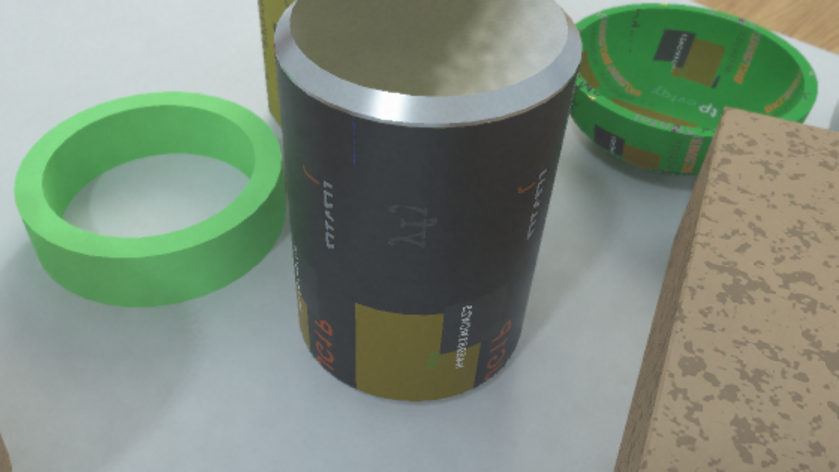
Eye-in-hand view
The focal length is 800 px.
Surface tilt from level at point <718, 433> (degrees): 0°
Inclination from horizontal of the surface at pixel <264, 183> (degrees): 1°
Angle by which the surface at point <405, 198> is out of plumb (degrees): 0°
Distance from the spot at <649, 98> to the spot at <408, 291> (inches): 8 inches
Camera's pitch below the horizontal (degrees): 43°
